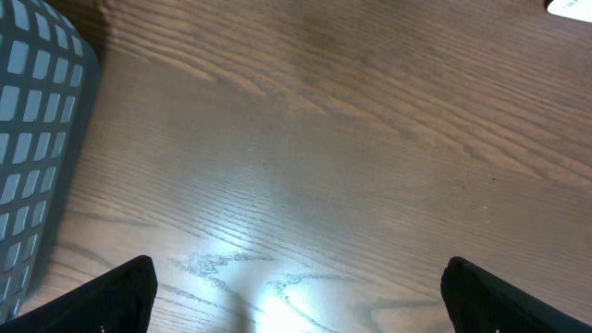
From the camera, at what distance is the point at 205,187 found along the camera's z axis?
355 mm

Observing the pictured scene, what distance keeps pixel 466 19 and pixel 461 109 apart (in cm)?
10.3

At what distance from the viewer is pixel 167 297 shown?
0.365 metres

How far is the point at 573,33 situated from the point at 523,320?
440 millimetres

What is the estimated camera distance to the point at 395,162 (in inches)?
14.09

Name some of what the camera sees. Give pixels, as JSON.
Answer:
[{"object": "grey mesh basket", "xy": [37, 139]}]

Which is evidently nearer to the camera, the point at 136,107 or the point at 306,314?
the point at 136,107

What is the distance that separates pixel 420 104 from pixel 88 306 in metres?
0.359

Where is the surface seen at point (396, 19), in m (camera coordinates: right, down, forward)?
(0.113, -0.170, 0.344)

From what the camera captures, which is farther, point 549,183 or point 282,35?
point 549,183

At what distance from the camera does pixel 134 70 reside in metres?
0.342

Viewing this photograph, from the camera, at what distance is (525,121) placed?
35.7cm

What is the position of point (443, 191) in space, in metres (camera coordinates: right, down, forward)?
(0.176, 0.029, 0.362)

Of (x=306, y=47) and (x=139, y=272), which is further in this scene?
(x=306, y=47)

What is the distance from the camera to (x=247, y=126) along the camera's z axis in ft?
1.149

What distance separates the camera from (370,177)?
1.177 ft

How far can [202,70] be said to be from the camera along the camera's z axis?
13.52 inches

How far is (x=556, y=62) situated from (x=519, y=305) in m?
0.416
